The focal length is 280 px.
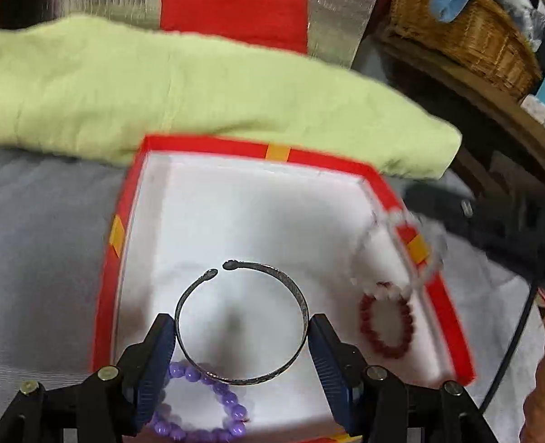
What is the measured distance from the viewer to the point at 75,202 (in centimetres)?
20.4

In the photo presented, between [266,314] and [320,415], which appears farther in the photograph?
[266,314]

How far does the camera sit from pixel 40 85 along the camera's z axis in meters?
0.169

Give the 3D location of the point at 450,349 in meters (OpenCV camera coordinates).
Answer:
(0.159, 0.105, 0.188)

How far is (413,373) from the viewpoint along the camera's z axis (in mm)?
174

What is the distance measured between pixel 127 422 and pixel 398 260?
26.6 centimetres

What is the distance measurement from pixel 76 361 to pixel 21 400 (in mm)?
100

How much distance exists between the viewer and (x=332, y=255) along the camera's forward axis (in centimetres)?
23.5

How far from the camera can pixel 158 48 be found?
0.895ft

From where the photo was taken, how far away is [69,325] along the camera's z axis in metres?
0.135

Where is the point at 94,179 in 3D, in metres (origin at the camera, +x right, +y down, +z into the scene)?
(-0.171, -0.045, 0.229)

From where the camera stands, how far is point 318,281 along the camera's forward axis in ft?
0.695

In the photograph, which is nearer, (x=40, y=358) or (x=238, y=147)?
(x=40, y=358)

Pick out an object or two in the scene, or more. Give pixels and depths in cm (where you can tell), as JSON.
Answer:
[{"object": "blurred white bead bracelet", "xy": [366, 249]}, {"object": "red box", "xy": [220, 146], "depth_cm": 27.5}, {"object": "purple bead bracelet", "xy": [203, 435]}, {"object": "red bead bracelet", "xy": [384, 348]}, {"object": "folded pale green blanket", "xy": [148, 87], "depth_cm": 22.9}, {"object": "wicker basket", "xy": [461, 28]}]

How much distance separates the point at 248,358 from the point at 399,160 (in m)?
0.343

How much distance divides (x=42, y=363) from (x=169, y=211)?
0.155 meters

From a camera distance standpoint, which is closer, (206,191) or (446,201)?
(446,201)

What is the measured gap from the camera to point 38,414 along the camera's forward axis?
40 millimetres
